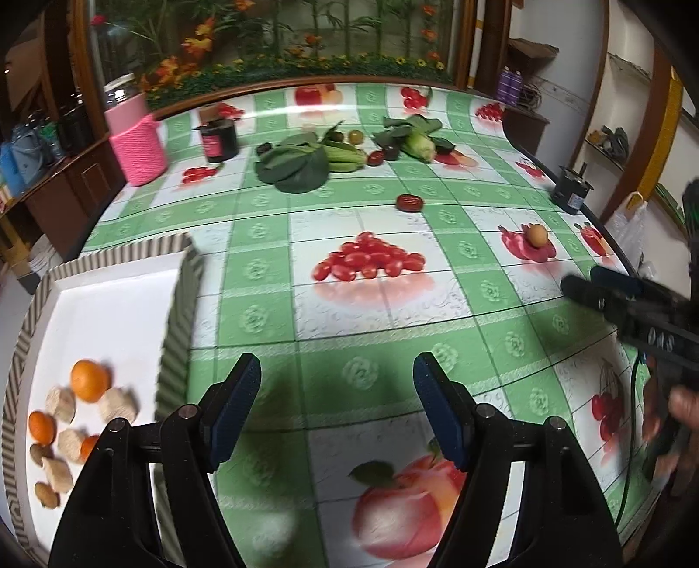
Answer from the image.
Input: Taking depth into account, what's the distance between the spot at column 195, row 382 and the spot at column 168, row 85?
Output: about 128.2 cm
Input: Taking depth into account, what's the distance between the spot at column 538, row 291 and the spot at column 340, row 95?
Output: about 46.4 cm
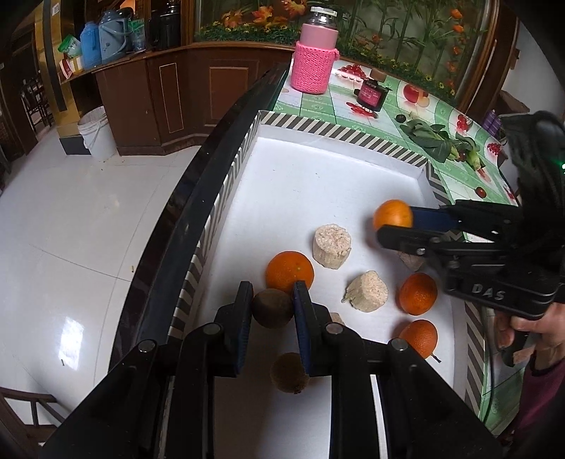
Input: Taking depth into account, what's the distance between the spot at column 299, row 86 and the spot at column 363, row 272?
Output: about 36.9 cm
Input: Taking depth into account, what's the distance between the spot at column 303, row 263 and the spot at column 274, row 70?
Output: about 51.9 cm
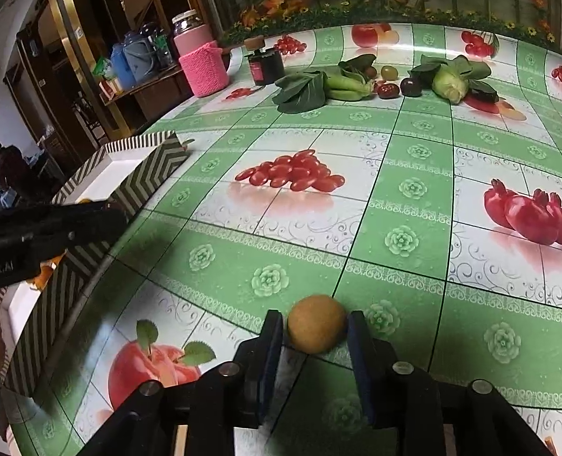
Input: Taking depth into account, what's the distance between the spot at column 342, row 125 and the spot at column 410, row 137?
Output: about 7.1 cm
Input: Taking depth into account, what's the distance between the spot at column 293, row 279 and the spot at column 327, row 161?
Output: about 11.1 cm
